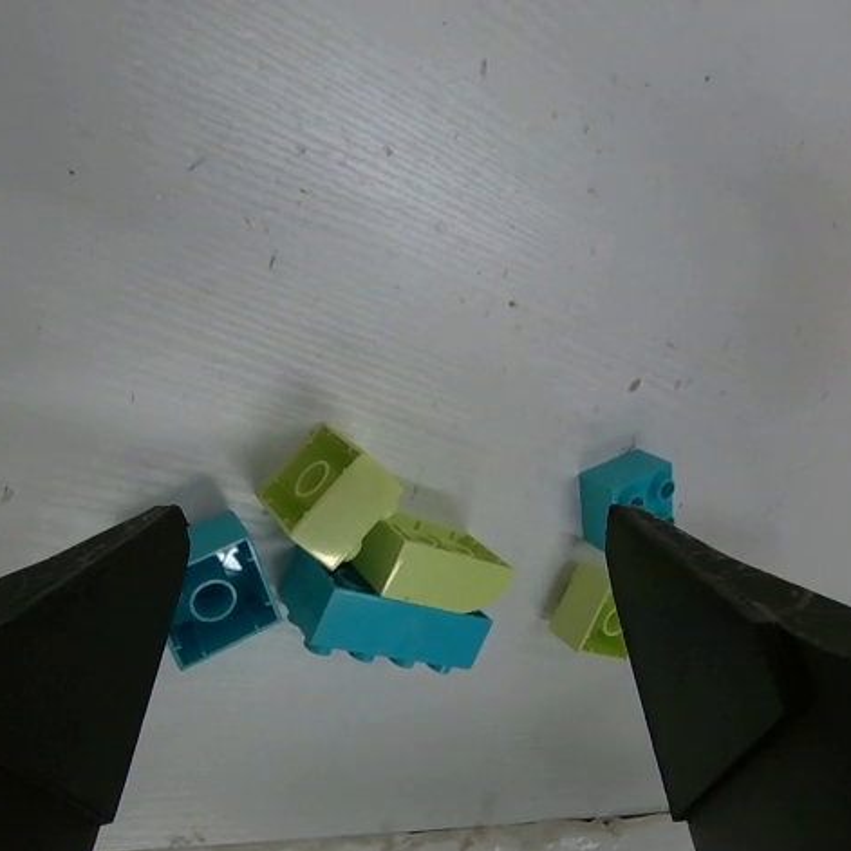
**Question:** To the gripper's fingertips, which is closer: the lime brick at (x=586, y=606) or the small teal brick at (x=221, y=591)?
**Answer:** The small teal brick

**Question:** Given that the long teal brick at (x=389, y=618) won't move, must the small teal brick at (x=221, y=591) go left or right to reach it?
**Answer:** Right

